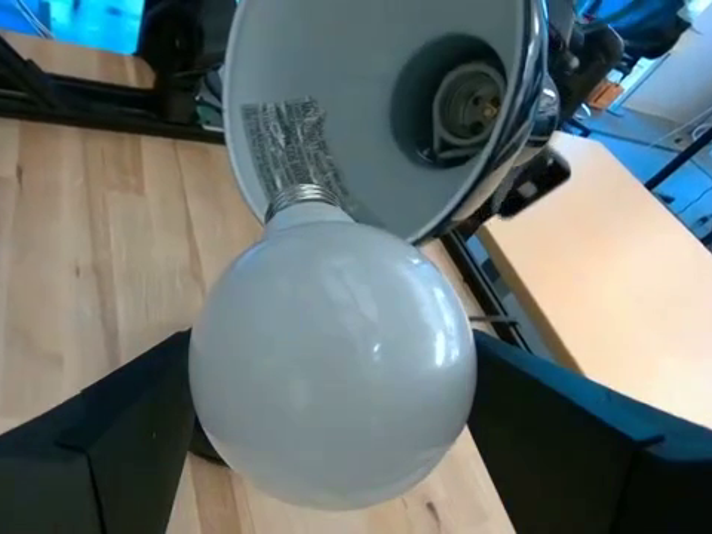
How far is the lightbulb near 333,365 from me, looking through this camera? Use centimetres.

The lightbulb near 333,365 sits about 8 centimetres away.

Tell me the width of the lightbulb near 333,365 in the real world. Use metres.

It measures about 0.05 metres.

